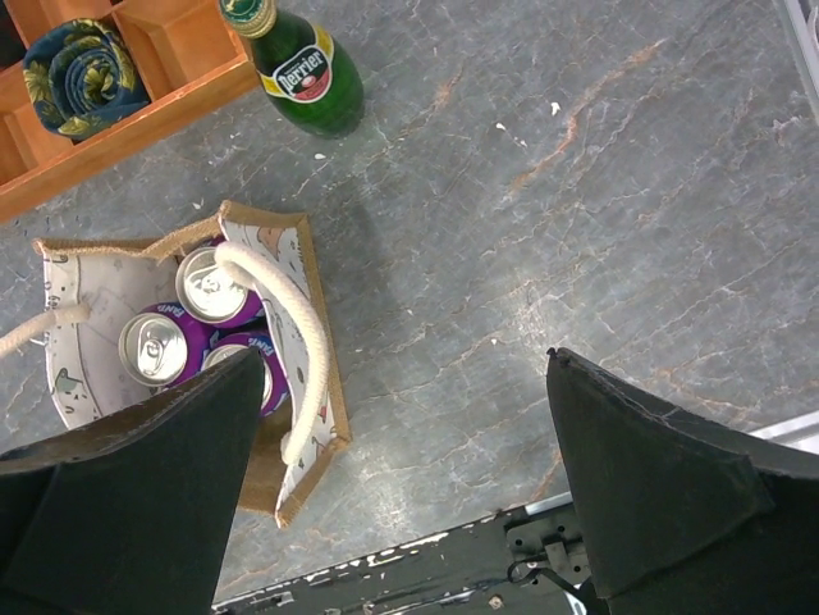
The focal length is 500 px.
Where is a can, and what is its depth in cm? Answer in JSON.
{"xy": [166, 345], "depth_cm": 35.9}
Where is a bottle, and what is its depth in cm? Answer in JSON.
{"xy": [309, 76], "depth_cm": 32.3}
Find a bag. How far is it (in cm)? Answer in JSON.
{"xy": [100, 282], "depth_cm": 36.2}
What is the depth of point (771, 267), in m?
0.412
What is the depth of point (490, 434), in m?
0.454
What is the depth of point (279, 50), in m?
0.299
